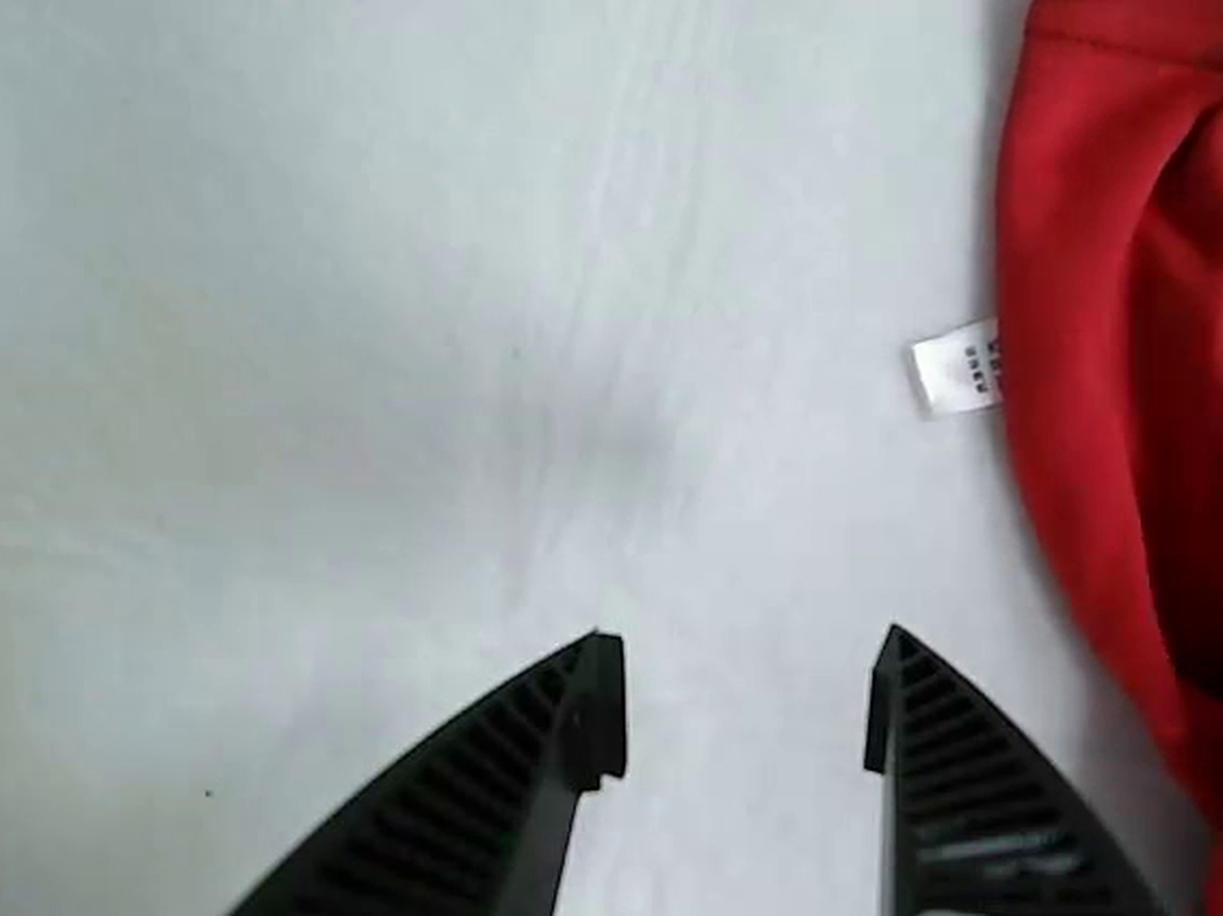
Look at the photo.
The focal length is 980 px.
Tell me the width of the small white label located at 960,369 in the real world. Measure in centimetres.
1.6 centimetres
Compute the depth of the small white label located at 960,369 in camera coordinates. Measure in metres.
0.185 metres
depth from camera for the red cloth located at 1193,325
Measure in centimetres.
18.0 centimetres
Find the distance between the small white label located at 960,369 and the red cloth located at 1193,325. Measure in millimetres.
42 millimetres
